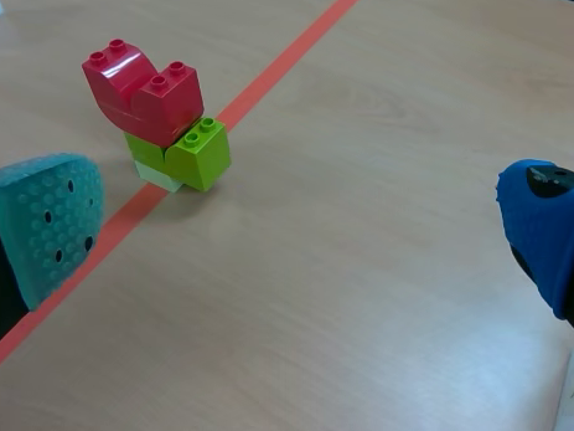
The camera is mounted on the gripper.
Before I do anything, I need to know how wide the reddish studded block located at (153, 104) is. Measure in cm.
4.6 cm, roughly.

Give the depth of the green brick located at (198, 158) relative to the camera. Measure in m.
The green brick located at (198, 158) sits about 0.313 m away.

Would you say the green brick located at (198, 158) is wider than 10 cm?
no

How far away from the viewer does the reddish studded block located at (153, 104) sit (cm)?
Estimated at 28.6 cm.

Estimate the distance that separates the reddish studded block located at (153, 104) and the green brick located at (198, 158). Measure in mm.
Around 46 mm, point to point.

